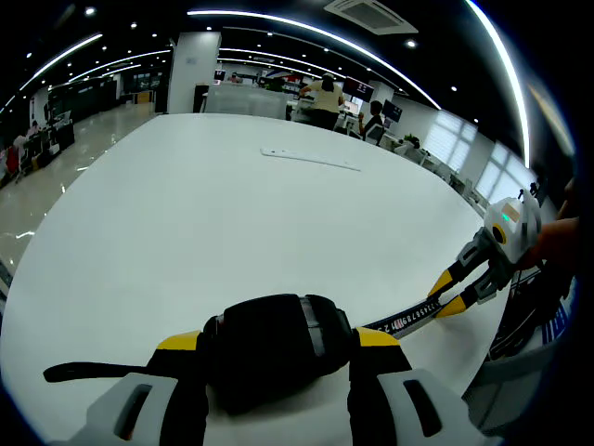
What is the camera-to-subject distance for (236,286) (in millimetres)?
175

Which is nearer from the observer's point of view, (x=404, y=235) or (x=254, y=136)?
(x=404, y=235)

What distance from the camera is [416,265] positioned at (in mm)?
247

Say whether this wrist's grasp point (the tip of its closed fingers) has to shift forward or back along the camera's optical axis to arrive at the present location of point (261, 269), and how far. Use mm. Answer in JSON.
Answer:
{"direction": "forward", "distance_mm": 79}

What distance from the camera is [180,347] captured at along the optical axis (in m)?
0.071

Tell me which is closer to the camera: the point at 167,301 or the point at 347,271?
the point at 167,301

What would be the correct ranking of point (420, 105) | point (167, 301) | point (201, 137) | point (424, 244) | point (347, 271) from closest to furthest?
point (167, 301) < point (347, 271) < point (424, 244) < point (201, 137) < point (420, 105)

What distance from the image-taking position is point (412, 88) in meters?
3.862

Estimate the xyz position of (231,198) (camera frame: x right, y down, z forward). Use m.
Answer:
(-0.081, -0.053, 0.269)

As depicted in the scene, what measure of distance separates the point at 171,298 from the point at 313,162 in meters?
0.400

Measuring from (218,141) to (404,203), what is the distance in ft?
1.543

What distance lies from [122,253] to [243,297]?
0.150 meters

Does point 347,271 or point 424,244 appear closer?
point 347,271

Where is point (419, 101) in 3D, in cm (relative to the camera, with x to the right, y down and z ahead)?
(417.4, -424.5, 412.2)

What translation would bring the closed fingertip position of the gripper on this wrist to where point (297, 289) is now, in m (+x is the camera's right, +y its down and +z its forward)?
(0.005, -0.006, 0.071)

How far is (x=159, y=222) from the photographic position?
0.683 feet

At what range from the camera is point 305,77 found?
4852mm

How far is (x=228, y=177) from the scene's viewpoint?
31.2 centimetres

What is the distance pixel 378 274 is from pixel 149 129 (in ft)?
2.478

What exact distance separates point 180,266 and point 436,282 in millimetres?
322

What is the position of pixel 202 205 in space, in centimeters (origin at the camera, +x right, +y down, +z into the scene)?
(-11.6, -4.0, 24.6)

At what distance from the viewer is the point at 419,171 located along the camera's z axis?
28.13 inches

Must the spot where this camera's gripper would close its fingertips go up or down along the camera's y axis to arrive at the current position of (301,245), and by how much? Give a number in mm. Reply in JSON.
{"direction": "up", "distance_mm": 47}

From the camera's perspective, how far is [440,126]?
3.767 m

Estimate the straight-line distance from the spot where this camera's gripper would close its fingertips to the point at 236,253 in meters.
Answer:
0.112

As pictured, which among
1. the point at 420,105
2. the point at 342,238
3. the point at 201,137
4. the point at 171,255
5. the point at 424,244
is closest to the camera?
the point at 171,255

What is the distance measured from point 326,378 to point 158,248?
0.682ft
